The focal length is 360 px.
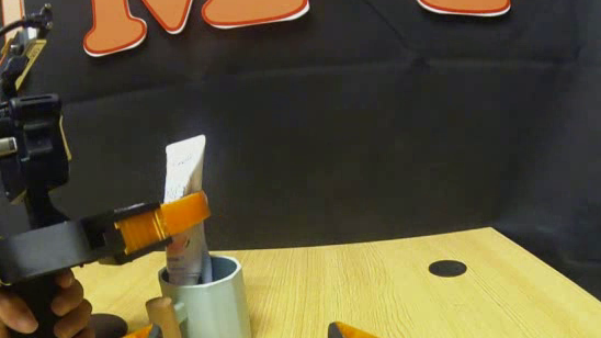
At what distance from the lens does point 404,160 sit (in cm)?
50.1

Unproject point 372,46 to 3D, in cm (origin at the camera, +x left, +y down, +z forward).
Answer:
(-10.3, -18.6, 44.7)

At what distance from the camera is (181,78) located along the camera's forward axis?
1.561 feet

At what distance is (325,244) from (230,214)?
16.1 centimetres

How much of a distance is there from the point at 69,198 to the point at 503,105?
30.14 inches

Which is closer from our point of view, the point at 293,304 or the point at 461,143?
the point at 293,304

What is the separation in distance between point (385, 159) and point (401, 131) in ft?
0.172

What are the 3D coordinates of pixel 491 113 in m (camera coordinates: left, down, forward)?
(-0.288, -0.093, 0.463)

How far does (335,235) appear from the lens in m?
0.549

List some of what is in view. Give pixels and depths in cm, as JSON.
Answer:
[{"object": "pale cylindrical cup", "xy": [213, 314], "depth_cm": 25.3}, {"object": "wooden desktop", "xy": [500, 325], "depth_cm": 25.9}]

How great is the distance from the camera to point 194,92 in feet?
1.584

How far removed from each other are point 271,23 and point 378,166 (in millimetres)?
272

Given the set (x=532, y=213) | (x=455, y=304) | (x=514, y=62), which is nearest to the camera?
(x=455, y=304)

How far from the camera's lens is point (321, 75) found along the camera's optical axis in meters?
0.466

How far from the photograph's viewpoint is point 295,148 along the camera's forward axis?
50.5 cm

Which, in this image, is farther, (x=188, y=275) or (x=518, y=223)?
(x=518, y=223)

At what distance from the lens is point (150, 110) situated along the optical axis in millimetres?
494

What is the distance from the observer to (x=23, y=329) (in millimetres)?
135
